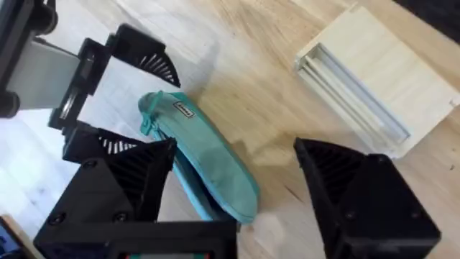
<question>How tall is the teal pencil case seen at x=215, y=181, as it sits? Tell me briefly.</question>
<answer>It stands 0.104 m high.</answer>
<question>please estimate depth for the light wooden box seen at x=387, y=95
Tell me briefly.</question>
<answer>0.334 m or so.</answer>
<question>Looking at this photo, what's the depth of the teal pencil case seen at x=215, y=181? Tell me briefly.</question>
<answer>It's roughly 0.333 m from the lens.</answer>
